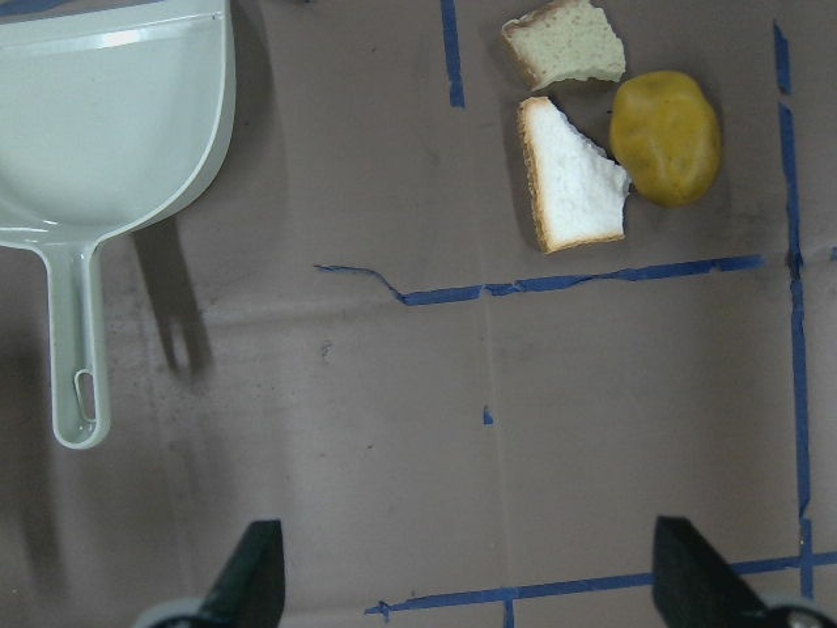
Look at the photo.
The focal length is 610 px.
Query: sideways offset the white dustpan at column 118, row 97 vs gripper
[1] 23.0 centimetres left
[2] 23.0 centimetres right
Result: [1]
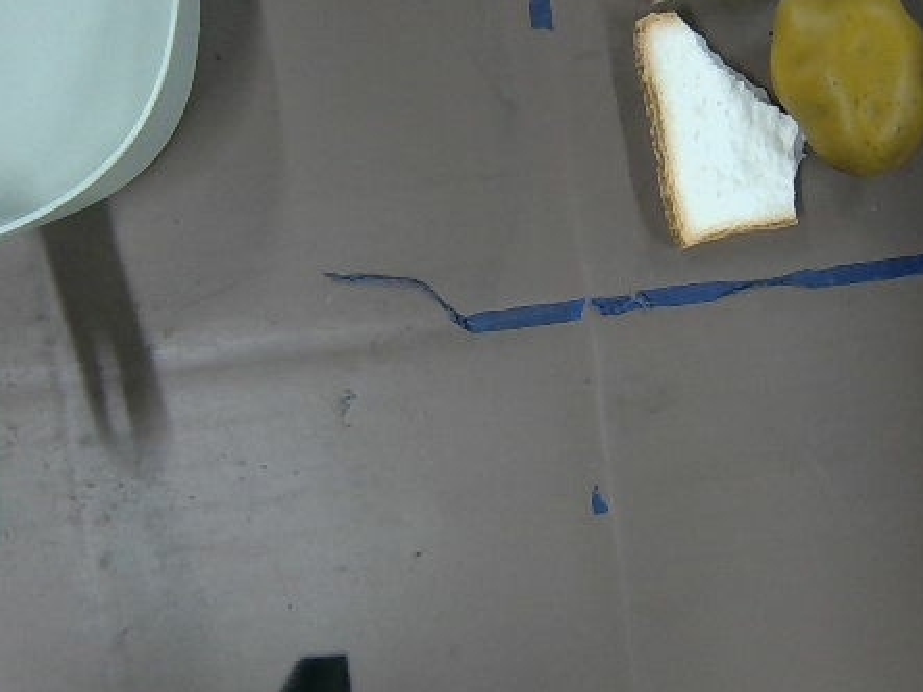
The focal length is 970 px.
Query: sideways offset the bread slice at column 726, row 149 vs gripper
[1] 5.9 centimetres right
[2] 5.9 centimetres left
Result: [1]
